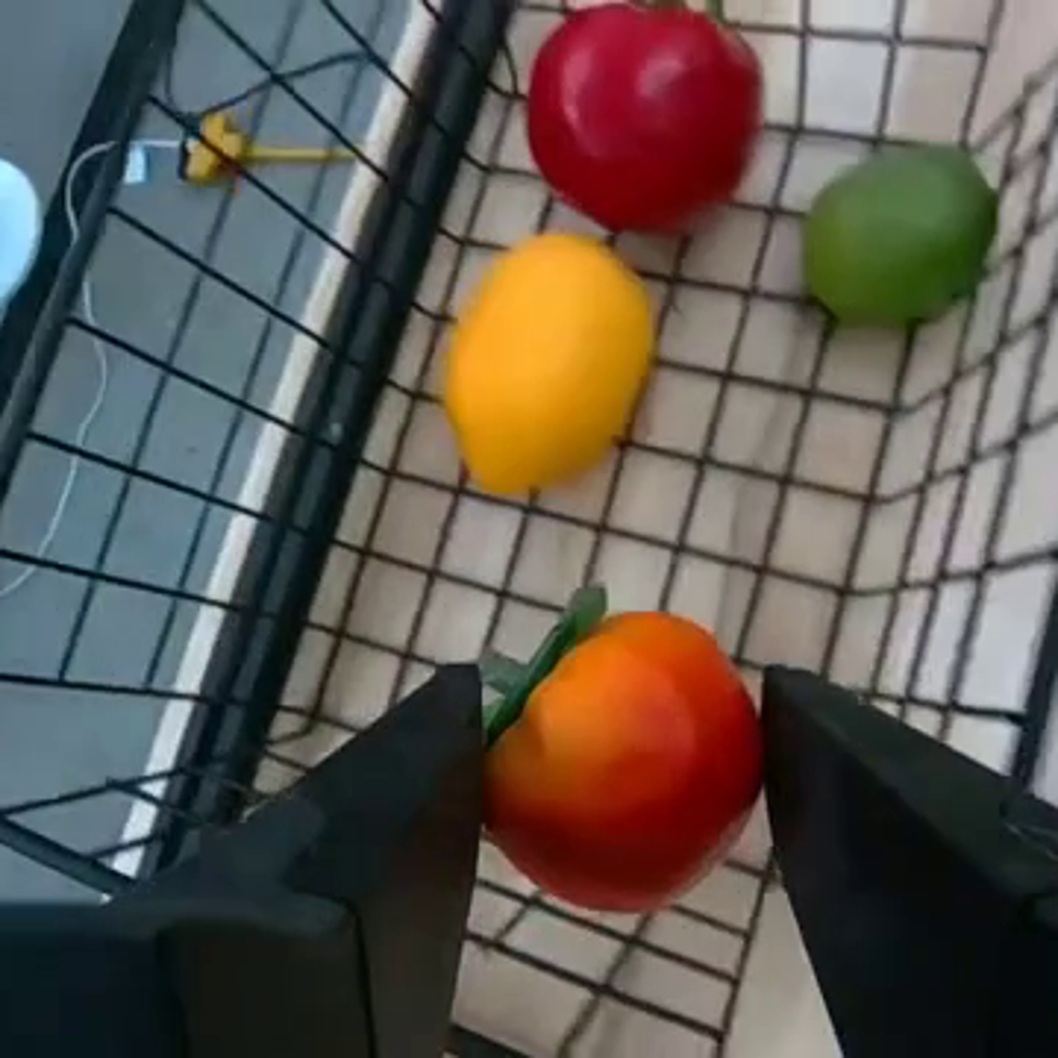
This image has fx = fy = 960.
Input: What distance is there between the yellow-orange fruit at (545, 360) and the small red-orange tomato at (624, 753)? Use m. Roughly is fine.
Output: around 0.17 m
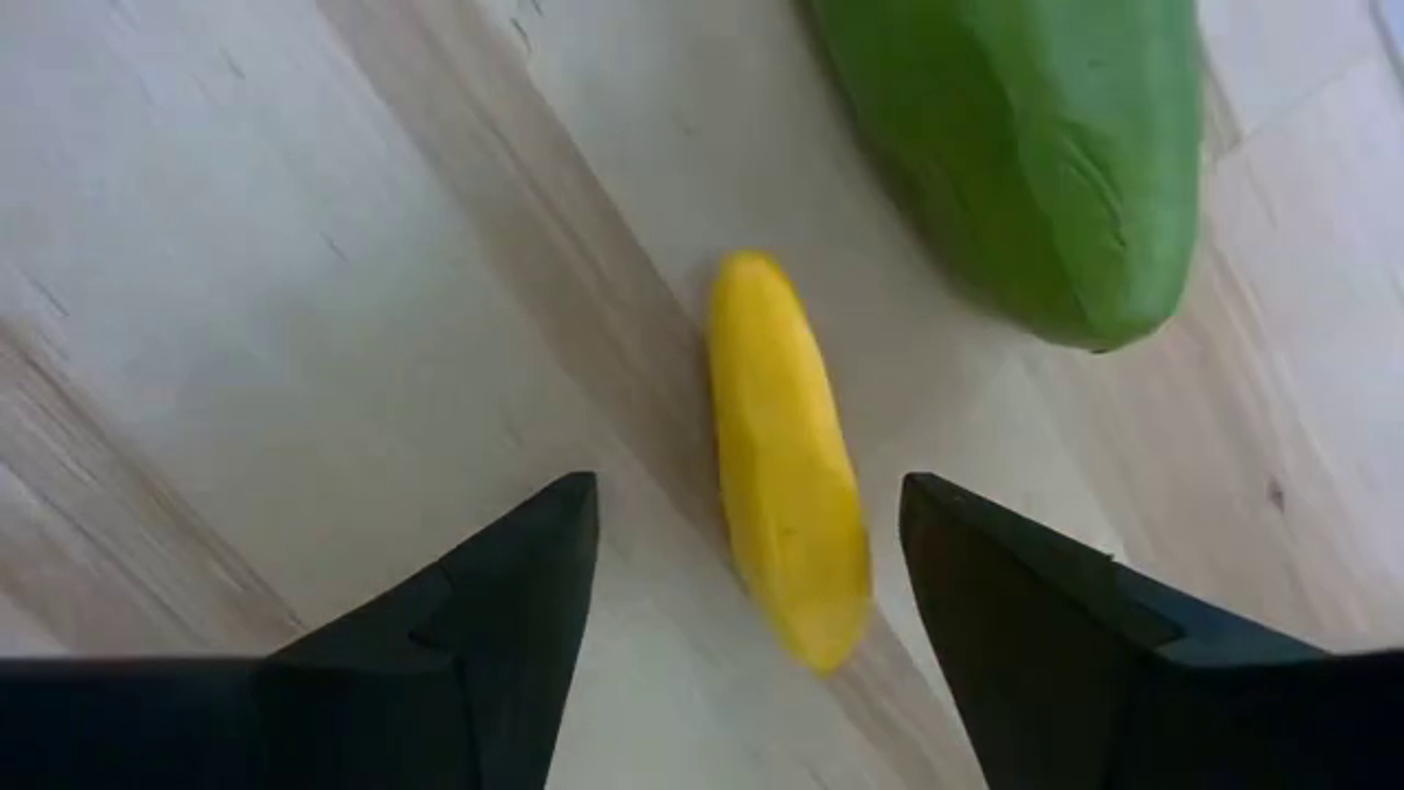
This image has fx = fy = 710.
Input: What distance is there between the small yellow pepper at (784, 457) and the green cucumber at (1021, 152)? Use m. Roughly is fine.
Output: around 0.05 m
